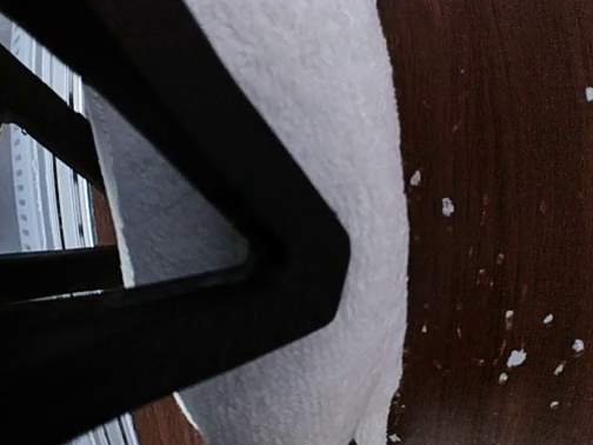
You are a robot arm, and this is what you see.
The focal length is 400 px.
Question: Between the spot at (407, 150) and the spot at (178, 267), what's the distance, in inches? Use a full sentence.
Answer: The spot at (407, 150) and the spot at (178, 267) are 2.3 in apart.

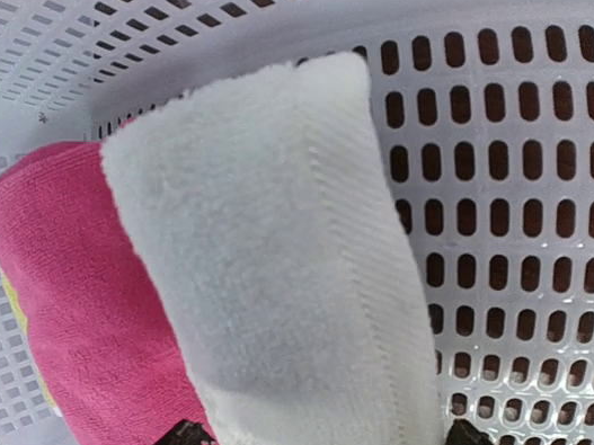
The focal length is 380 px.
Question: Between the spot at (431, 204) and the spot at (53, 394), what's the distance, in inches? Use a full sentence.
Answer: The spot at (431, 204) and the spot at (53, 394) are 6.1 in apart.

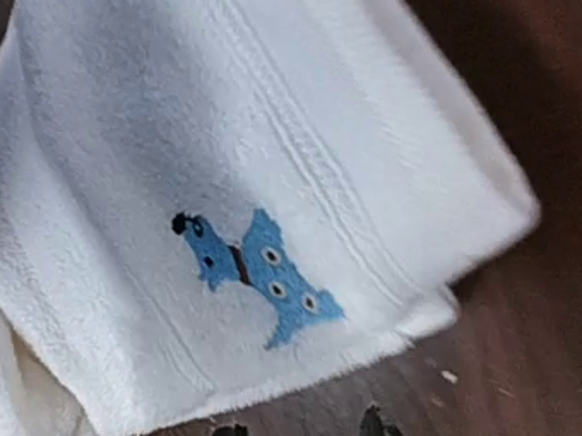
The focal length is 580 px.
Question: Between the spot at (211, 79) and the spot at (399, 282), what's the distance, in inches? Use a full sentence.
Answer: The spot at (211, 79) and the spot at (399, 282) are 2.4 in apart.

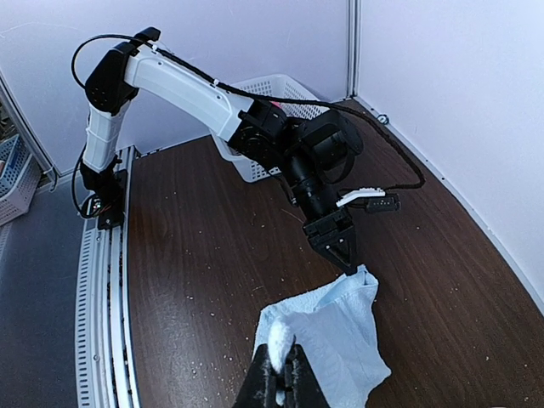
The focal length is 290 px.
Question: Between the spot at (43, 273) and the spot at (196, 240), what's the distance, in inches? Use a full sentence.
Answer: The spot at (43, 273) and the spot at (196, 240) are 15.9 in apart.

